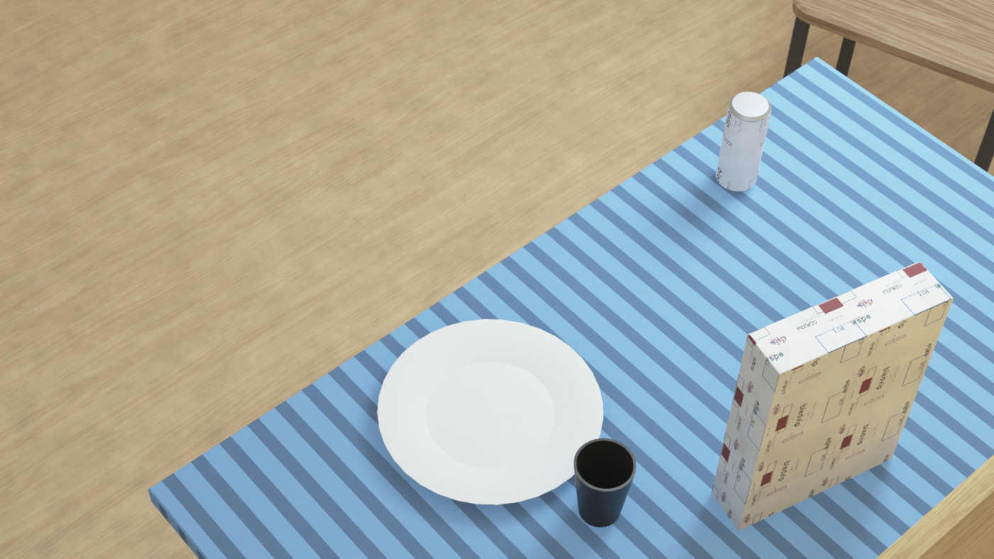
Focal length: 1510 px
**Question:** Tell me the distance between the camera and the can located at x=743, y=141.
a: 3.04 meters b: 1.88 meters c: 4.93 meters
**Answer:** b

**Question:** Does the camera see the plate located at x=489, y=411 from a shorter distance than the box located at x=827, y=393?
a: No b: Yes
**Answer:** a

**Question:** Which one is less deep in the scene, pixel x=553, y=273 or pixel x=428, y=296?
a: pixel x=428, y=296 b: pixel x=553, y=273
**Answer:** b

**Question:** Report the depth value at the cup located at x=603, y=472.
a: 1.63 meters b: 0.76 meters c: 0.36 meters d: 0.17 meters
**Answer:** a

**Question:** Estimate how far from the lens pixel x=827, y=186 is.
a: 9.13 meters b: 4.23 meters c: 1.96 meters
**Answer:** c

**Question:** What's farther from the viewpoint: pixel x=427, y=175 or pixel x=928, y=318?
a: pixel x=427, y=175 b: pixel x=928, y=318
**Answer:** a

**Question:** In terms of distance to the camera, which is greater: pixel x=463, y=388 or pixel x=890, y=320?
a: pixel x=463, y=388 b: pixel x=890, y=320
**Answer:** a

